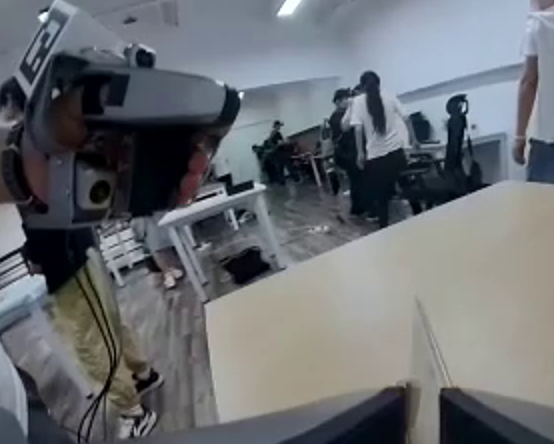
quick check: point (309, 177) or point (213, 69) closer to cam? point (213, 69)
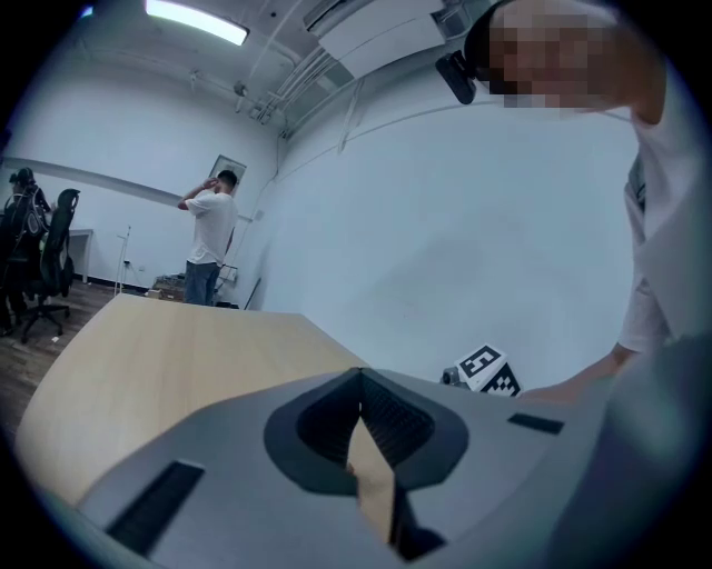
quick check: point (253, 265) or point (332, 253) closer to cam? point (332, 253)
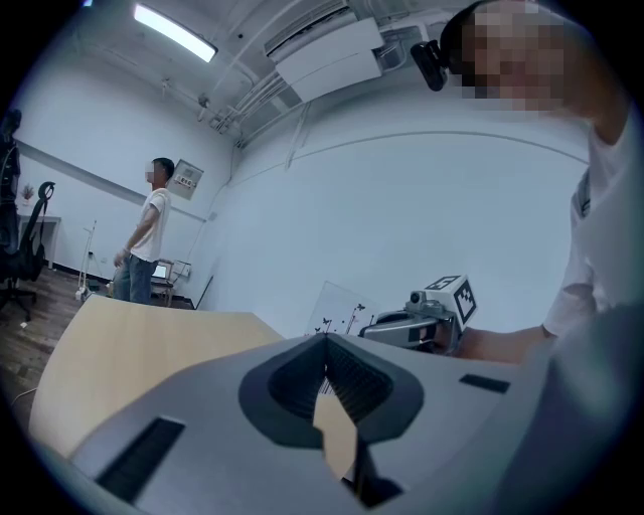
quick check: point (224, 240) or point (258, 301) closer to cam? point (258, 301)
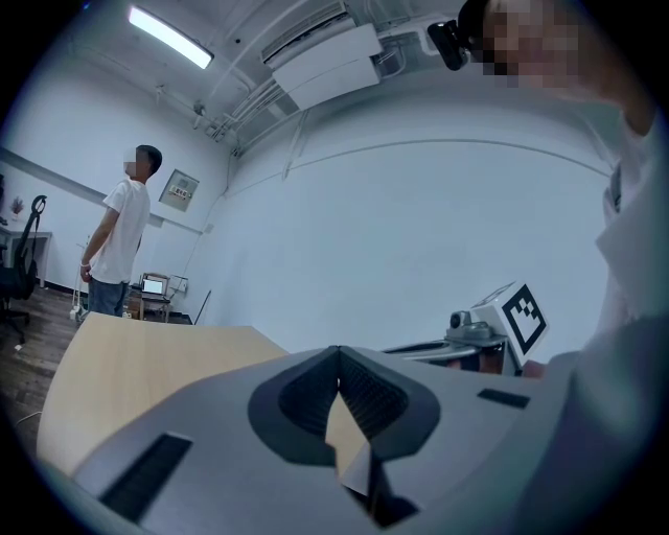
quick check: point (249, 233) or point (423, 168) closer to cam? point (423, 168)
